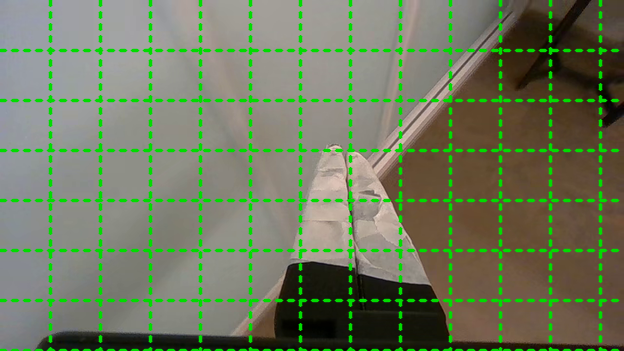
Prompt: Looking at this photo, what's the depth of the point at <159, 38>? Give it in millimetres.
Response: Around 271mm.

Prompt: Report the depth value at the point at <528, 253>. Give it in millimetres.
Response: I'd estimate 857mm.

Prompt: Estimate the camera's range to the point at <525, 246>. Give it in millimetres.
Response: The depth is 868mm.

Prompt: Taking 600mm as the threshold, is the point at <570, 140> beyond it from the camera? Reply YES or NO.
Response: YES.

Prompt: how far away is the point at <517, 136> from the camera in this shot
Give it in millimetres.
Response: Maybe 1060mm.

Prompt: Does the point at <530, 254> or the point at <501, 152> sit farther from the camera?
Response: The point at <501, 152>, by depth.

